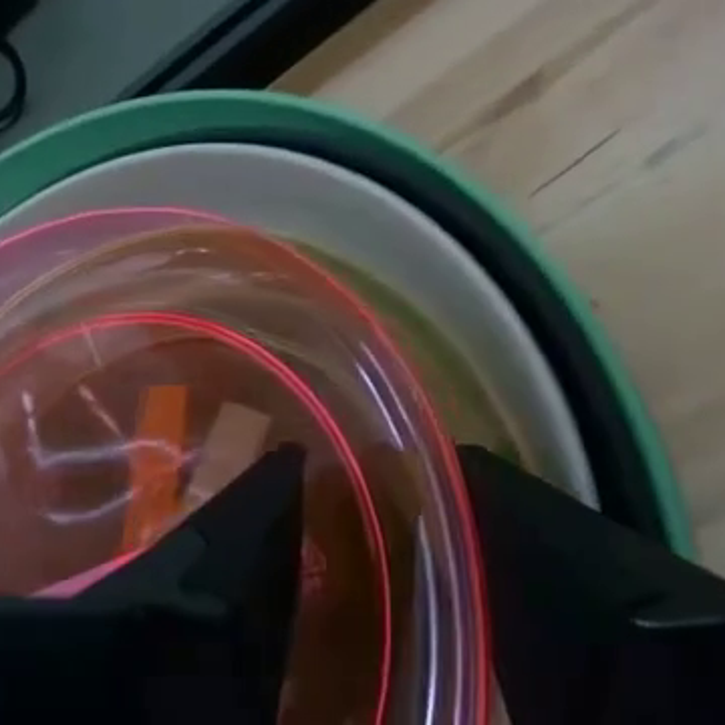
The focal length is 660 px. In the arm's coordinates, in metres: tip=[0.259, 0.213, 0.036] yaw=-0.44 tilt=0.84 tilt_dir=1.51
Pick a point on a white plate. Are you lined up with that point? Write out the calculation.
White plate: pixel (270, 188)
Where the gripper would land if lowered vertically: (459, 533)
Error right in the picture ≈ -0.025 m
Error up in the picture ≈ 0.069 m
Picture right, in the arm's axes = (cos(yaw), sin(yaw)) = (cos(-0.44), sin(-0.44)) = (0.905, -0.426)
Picture up, in the arm's axes = (-sin(yaw), cos(yaw)) = (0.426, 0.905)
Move = error right × picture right + error up × picture up = -0.025 × (0.905, -0.426) + 0.069 × (0.426, 0.905) = (0.007, 0.073) m
New position = tip + move = (0.259, 0.213) + (0.007, 0.073) = (0.266, 0.286) m
Distance to move = √(0.007² + 0.073²) = 0.073 m
Lined up (within 0.02 m)? 0.073 ≥ 0.02, so no
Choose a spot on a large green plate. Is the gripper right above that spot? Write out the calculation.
Large green plate: pixel (248, 117)
Where the gripper would land if lowered vertically: (459, 533)
Error right in the picture ≈ -0.029 m
Error up in the picture ≈ 0.088 m
Picture right, in the arm's axes = (cos(yaw), sin(yaw)) = (cos(-0.44), sin(-0.44)) = (0.905, -0.426)
Picture up, in the arm's axes = (-sin(yaw), cos(yaw)) = (0.426, 0.905)
Move = error right × picture right + error up × picture up = -0.029 × (0.905, -0.426) + 0.088 × (0.426, 0.905) = (0.011, 0.092) m
New position = tip + move = (0.259, 0.213) + (0.011, 0.092) = (0.270, 0.305) m
Distance to move = √(0.011² + 0.092²) = 0.093 m
Lined up (within 0.02 m)? 0.093 ≥ 0.02, so no
